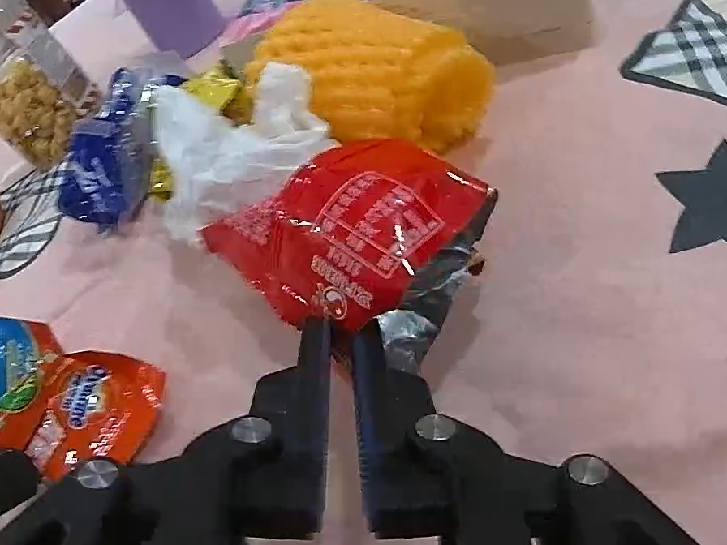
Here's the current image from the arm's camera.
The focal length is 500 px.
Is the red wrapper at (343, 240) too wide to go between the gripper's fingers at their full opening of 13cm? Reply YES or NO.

NO

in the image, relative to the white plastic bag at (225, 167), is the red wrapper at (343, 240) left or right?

right

